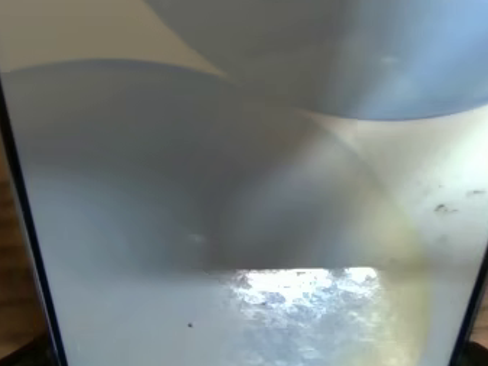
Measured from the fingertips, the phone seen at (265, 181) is 0.043 m away.
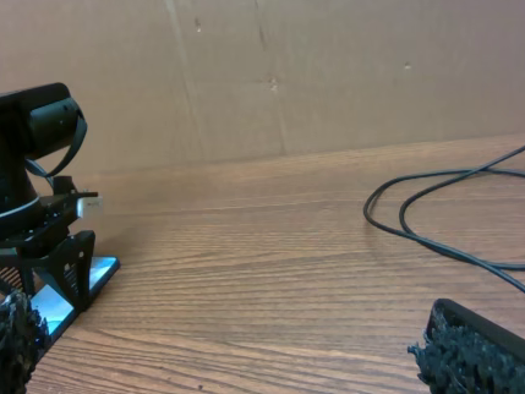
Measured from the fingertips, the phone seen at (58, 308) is 0.378 m away.
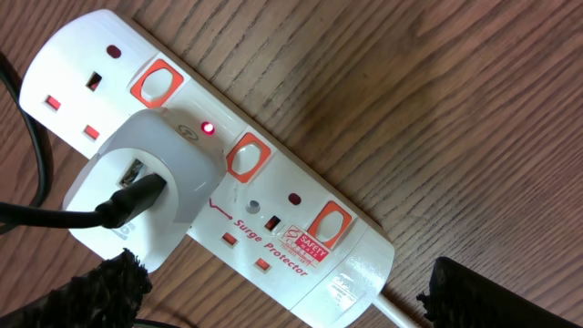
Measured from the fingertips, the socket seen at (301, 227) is 0.055 m away.
